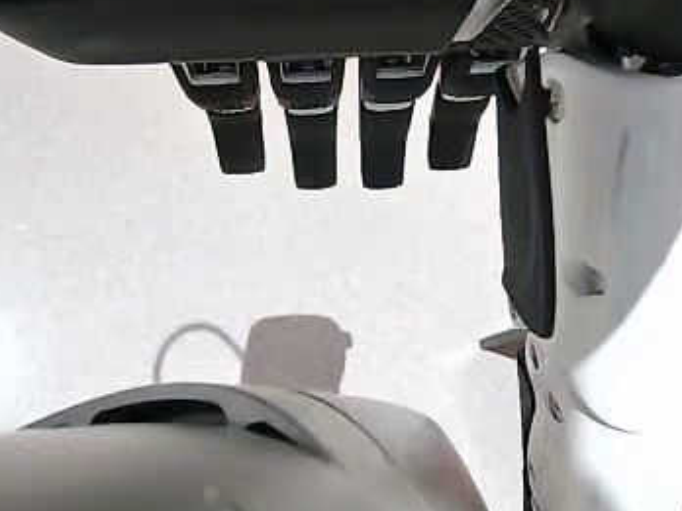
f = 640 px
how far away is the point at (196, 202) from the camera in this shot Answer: Approx. 667 mm
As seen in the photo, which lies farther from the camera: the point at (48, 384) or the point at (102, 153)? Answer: The point at (102, 153)
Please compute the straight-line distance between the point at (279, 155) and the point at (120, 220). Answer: Approx. 180 mm
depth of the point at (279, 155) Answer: Approx. 700 mm
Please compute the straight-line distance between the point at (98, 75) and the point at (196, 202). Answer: Approx. 200 mm
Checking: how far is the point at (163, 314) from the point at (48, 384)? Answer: Approx. 116 mm
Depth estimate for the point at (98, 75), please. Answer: Approx. 716 mm
